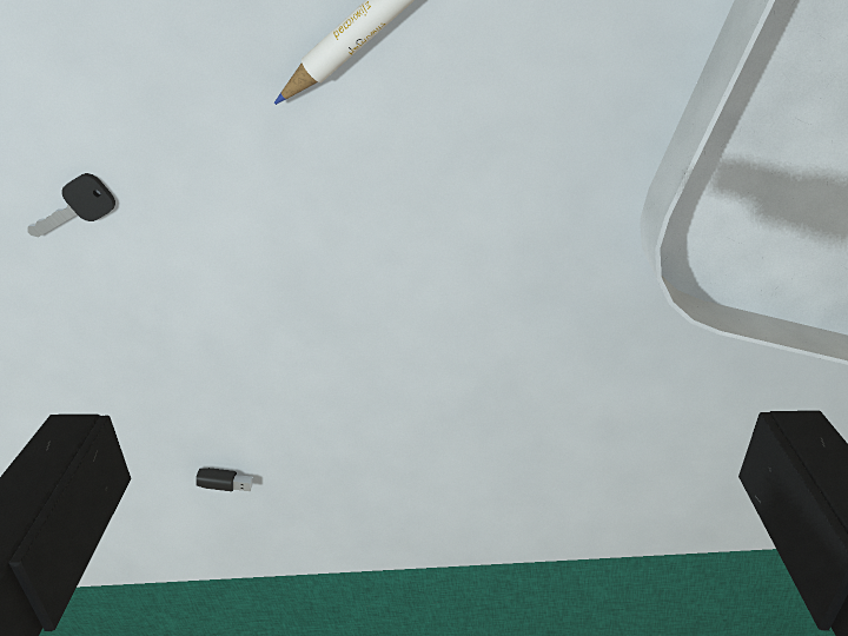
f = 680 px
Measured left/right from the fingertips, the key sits 7.3 inches left.
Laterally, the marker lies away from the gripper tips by 1.5 inches left.
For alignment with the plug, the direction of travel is left.
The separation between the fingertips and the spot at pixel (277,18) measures 10.3 inches.
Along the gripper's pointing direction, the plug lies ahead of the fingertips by 9.7 inches.
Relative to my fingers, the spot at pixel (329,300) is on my left.
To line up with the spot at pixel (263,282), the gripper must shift left.
